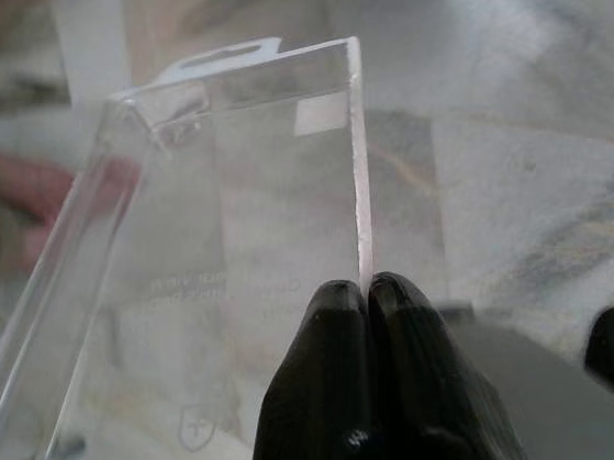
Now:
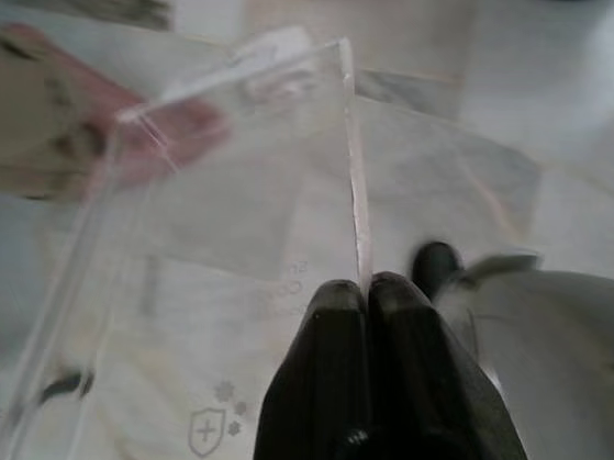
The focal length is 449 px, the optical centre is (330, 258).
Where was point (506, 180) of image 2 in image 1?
[401, 140]
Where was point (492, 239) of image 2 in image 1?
[405, 198]
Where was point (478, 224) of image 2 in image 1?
[388, 188]
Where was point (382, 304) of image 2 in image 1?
on the gripper
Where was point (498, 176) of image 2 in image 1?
[391, 139]
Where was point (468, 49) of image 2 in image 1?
[330, 36]
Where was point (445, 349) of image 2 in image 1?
on the gripper
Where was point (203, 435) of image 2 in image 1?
moved
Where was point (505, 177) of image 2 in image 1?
[399, 138]
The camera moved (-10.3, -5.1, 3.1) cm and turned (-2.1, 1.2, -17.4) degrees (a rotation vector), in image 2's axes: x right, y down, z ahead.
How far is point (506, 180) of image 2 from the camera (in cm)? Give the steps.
In image 1: (401, 140)
Lens distortion: small
With the camera's turn undone = (401, 140) rotated by (2.1, -1.2, 17.4) degrees = (427, 148)
Shift in x = 427 - 506 = -79 px
Pixels from centre = 427 - 330 = 97 px
Depth = (focal length * move right - pixels from centre * move ahead) / shift = (449 * (-10.3) - 97 * 3.1) / (-79) = (-4624.7 - 300.7) / (-79) = -4925.4 / (-79) = 62.3 cm
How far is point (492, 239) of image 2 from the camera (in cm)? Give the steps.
In image 1: (405, 198)
Lens distortion: small
With the camera's turn undone = (405, 198) rotated by (2.1, -1.2, 17.4) degrees = (413, 206)
Shift in x = 413 - 492 = -79 px
Pixels from centre = 413 - 330 = 83 px
Depth = (focal length * move right - pixels from centre * move ahead) / shift = (449 * (-10.3) - 83 * 3.1) / (-79) = (-4624.7 - 257.3) / (-79) = -4882 / (-79) = 61.8 cm
